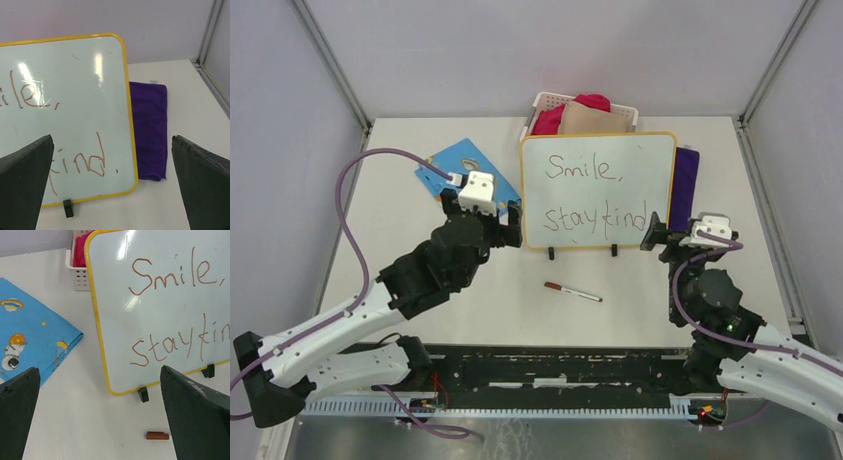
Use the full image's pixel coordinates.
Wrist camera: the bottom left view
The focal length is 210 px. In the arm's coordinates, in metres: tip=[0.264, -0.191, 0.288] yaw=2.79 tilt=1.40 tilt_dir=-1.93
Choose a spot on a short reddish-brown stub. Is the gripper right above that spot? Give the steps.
Short reddish-brown stub: at (157, 435)
Going straight down, the gripper lands at: (95, 427)
Gap right in the image ~ 0.115 m
Gap up in the image ~ -0.015 m
Image right, in the arm's axes = (cos(yaw), sin(yaw)) = (cos(2.79), sin(2.79)) = (-0.939, 0.344)
Image up, in the arm's axes = (-sin(yaw), cos(yaw)) = (-0.344, -0.939)
Move = gap right * image right + gap up * image up = 0.115 * (-0.939, 0.344) + (-0.015) * (-0.344, -0.939) = (-0.103, 0.054) m
Goal = tip + move = (0.264, -0.191) + (-0.103, 0.054) = (0.161, -0.137) m
Distance to move = sqrt((-0.103)**2 + 0.054**2) = 0.116 m
Lined up (within 0.02 m)? 0.116 >= 0.02, so no
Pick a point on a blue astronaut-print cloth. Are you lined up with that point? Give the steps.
Blue astronaut-print cloth: at (10, 340)
Going straight down, the gripper lands at: (95, 427)
Gap right in the image ~ -0.190 m
Gap up in the image ~ 0.182 m
Image right, in the arm's axes = (cos(yaw), sin(yaw)) = (cos(2.79), sin(2.79)) = (-0.939, 0.344)
Image up, in the arm's axes = (-sin(yaw), cos(yaw)) = (-0.344, -0.939)
Move = gap right * image right + gap up * image up = -0.190 * (-0.939, 0.344) + 0.182 * (-0.344, -0.939) = (0.116, -0.236) m
Goal = tip + move = (0.264, -0.191) + (0.116, -0.236) = (0.380, -0.427) m
Distance to move = sqrt(0.116**2 + (-0.236)**2) = 0.263 m
Lined up (within 0.02 m)? 0.263 >= 0.02, so no
